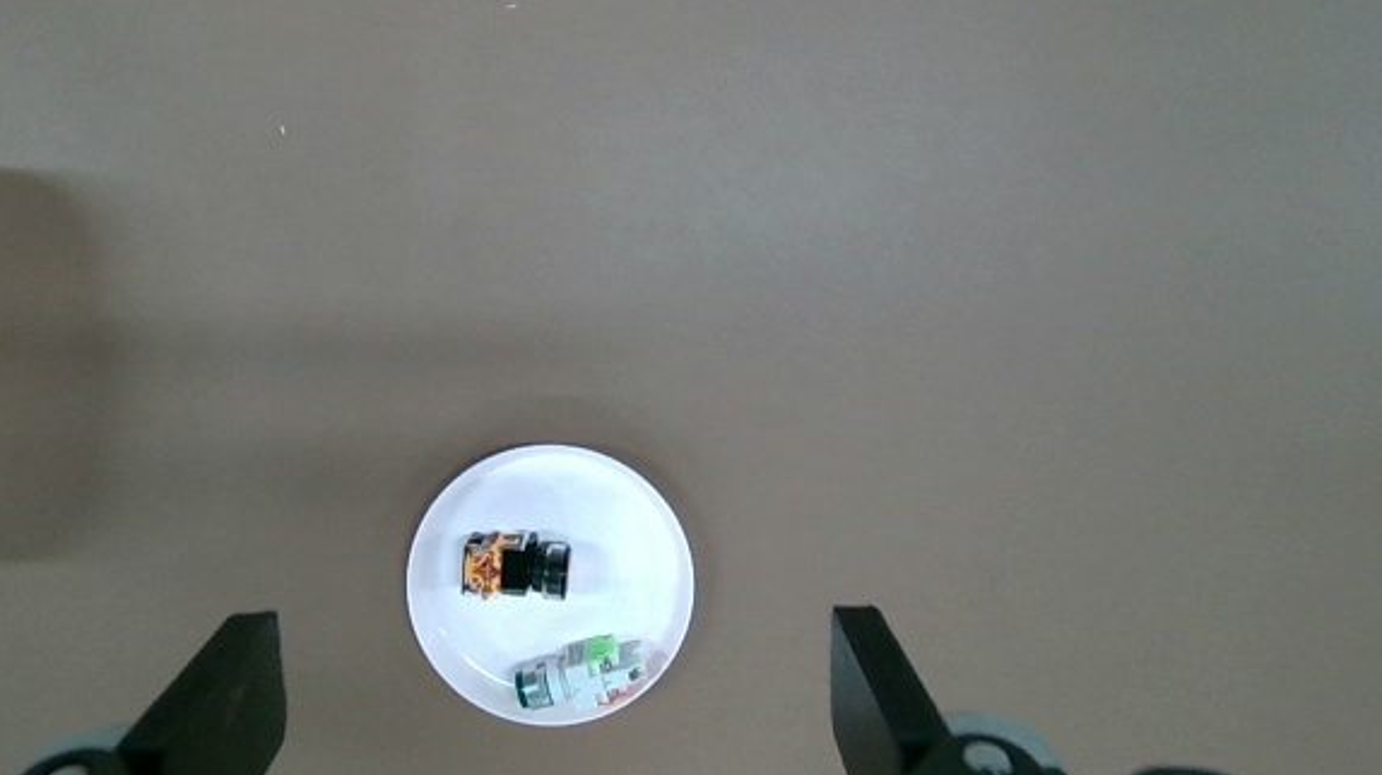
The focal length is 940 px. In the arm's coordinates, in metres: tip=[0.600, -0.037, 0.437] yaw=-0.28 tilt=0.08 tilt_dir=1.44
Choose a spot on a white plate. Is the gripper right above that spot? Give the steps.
White plate: at (571, 494)
Going straight down, the gripper lands at: (603, 357)
Offset right in the image ≈ -0.022 m
Offset up in the image ≈ -0.087 m
Image right, in the arm's axes = (cos(yaw), sin(yaw)) = (cos(-0.28), sin(-0.28)) = (0.961, -0.276)
Image up, in the arm's axes = (-sin(yaw), cos(yaw)) = (0.276, 0.961)
Move = offset right × image right + offset up × image up = -0.022 × (0.961, -0.276) + (-0.087) × (0.276, 0.961) = (-0.045, -0.078) m
New position = tip + move = (0.600, -0.037) + (-0.045, -0.078) = (0.555, -0.115) m
Distance to move = √((-0.045)² + (-0.078)²) = 0.090 m
Lined up (within 0.02 m)? 0.090 ≥ 0.02, so no
